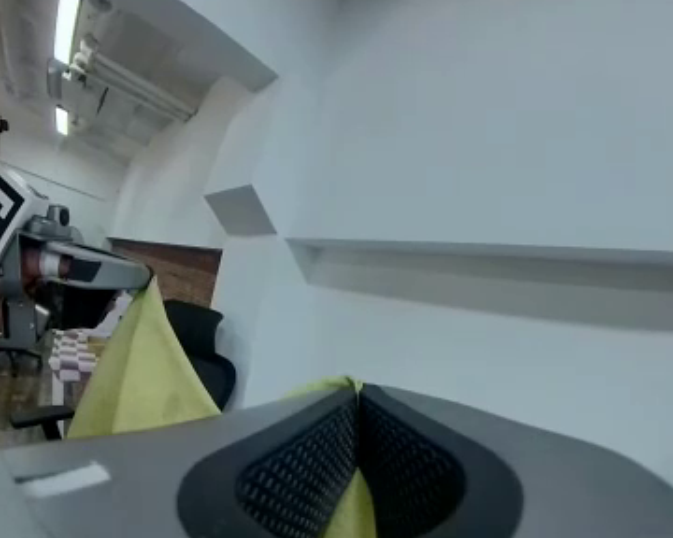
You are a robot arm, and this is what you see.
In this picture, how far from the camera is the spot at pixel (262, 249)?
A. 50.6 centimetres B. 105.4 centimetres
B
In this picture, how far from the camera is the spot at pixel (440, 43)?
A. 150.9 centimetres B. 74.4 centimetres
B
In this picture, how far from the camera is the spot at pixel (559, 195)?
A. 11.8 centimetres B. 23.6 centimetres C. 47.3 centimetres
C
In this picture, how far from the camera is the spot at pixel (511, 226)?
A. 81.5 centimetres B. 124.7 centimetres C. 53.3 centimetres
C
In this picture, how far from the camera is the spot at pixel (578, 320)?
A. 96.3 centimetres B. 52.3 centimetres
B
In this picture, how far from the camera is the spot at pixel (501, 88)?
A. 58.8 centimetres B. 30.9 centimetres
A
